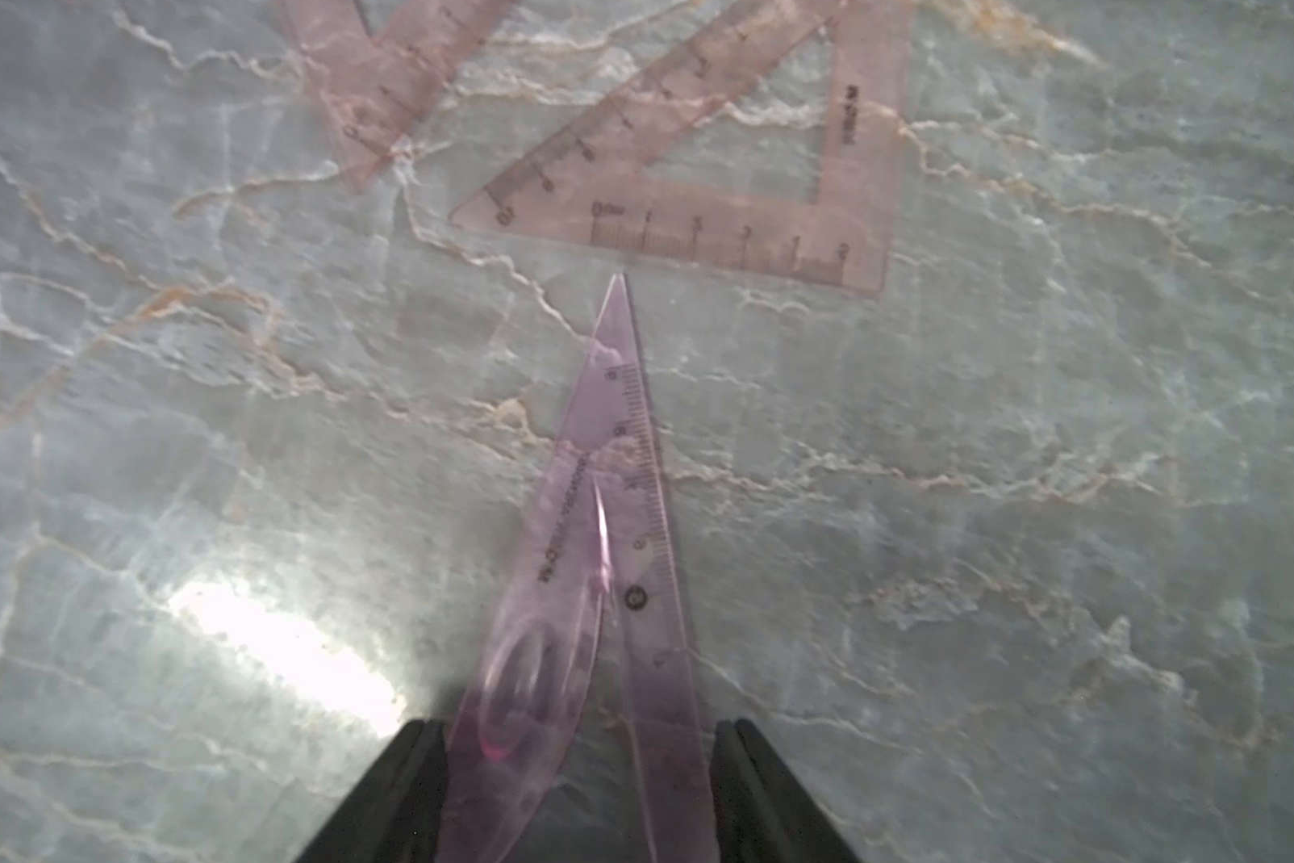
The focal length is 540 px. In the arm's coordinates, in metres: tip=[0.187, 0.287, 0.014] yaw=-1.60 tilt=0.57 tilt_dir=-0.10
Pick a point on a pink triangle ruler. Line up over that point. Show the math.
Pink triangle ruler: pixel (594, 579)
Where the gripper would land: (574, 745)
Gap right in the image ~ 0.004 m
Gap up in the image ~ 0.028 m
Image right, in the arm's axes = (cos(yaw), sin(yaw)) = (cos(-1.60), sin(-1.60)) = (-0.029, -1.000)
Image up, in the arm's axes = (-sin(yaw), cos(yaw)) = (1.000, -0.029)
Move = gap right * image right + gap up * image up = 0.004 * (-0.029, -1.000) + 0.028 * (1.000, -0.029) = (0.028, -0.005) m
New position = tip + move = (0.187, 0.287) + (0.028, -0.005) = (0.215, 0.282) m
Distance to move = sqrt(0.028**2 + (-0.005)**2) = 0.028 m
Lined up to begin with (within 0.02 m)? 0.028 >= 0.02, so no
